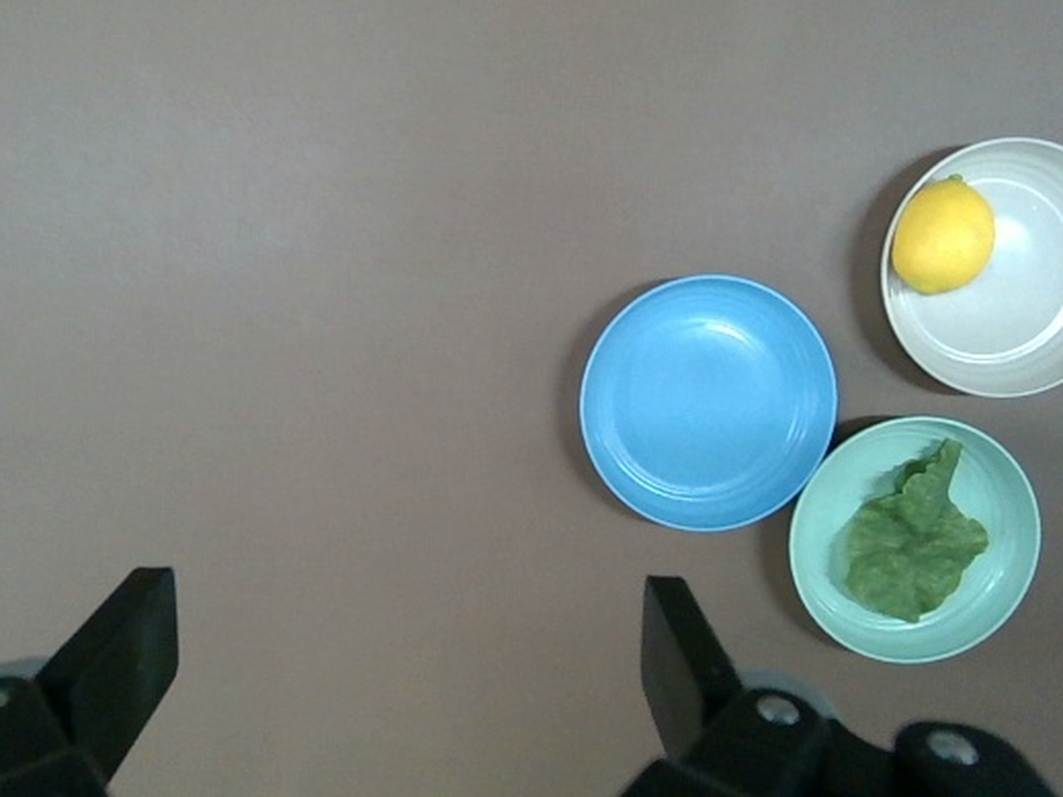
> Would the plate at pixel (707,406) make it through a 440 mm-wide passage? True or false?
true
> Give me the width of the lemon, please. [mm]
about 79 mm
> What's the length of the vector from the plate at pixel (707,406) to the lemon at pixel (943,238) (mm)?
about 207 mm
